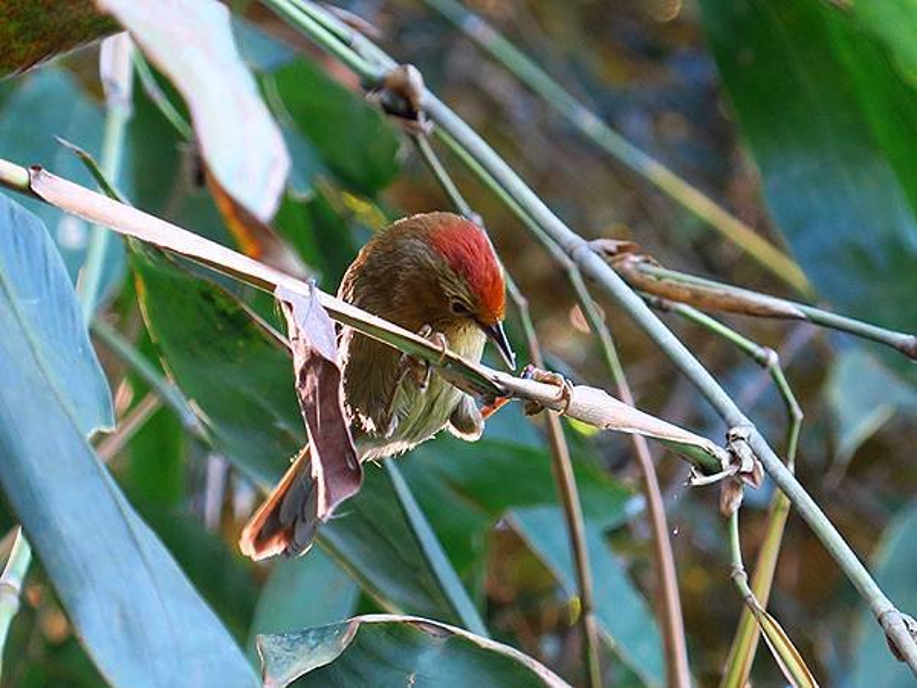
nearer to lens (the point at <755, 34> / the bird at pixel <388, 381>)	bird at pixel <388, 381>
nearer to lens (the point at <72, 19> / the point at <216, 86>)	point at <216, 86>
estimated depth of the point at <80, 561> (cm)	42.4
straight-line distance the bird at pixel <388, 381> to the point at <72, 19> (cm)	12.6
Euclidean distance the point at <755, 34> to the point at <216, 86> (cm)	35.9
